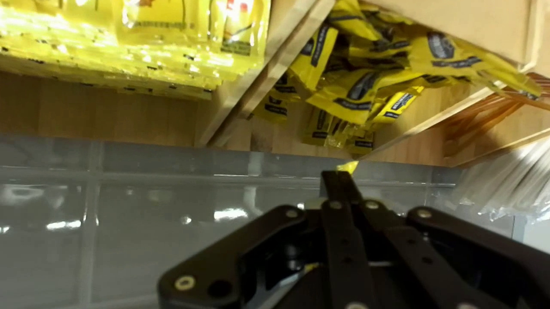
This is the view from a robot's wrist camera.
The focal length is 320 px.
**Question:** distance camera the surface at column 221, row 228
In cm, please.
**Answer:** 29.9 cm

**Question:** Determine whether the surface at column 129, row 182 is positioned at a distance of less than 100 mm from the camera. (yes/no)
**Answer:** No

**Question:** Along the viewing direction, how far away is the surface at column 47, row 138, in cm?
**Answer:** 22.6 cm

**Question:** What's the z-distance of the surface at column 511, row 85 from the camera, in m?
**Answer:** 0.192 m

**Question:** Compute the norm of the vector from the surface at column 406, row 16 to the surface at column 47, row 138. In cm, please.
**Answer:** 24.5 cm

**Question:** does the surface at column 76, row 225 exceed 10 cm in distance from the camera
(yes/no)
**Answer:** Yes

